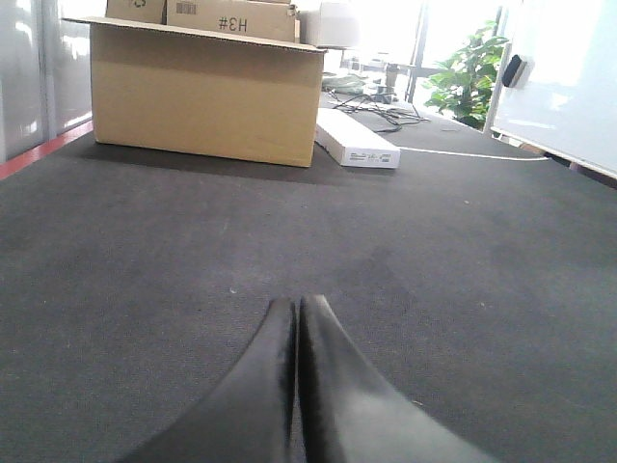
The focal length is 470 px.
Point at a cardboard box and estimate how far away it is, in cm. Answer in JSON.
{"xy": [176, 89], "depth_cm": 93.9}
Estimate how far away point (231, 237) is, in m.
0.627
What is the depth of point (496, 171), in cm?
120.5
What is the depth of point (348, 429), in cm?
6.4
